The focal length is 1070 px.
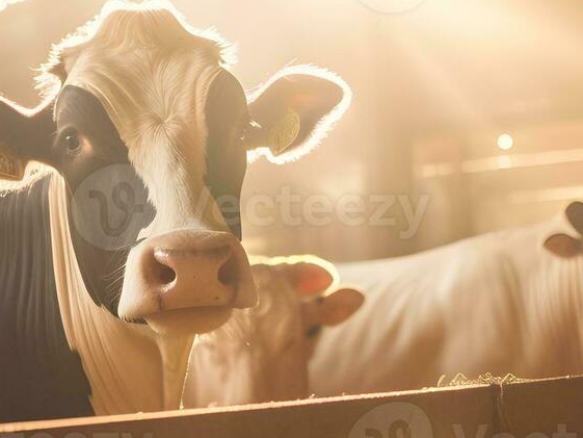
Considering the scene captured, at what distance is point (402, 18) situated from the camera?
1027cm

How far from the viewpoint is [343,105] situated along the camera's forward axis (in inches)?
137

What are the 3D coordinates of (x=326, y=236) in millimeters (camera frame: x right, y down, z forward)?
(263, 149, 9199)

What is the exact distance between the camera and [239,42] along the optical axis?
34.2ft

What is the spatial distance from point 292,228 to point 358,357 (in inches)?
153

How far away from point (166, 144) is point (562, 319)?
4075mm

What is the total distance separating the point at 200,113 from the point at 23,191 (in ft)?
1.81

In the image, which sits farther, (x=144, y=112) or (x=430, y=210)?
(x=430, y=210)

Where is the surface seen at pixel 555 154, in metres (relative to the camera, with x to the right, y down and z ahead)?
(3.18, -0.80, 14.50)

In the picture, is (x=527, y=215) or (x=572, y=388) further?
(x=527, y=215)

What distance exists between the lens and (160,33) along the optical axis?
290 centimetres

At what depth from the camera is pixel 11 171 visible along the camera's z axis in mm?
2905

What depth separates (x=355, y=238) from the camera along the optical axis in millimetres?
8417

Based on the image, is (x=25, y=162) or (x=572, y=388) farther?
(x=25, y=162)

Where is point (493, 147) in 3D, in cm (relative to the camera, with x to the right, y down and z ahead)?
(225, -83, 1331)

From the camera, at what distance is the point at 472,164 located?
46.3 feet

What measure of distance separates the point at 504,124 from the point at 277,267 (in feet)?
21.0

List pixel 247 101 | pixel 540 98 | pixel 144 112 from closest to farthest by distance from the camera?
pixel 144 112 < pixel 247 101 < pixel 540 98

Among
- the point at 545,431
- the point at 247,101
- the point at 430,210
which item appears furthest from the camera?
the point at 430,210

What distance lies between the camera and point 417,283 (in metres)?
6.34

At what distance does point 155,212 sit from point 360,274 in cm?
403

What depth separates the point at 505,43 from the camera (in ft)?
33.3

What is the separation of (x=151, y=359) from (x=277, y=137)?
100cm
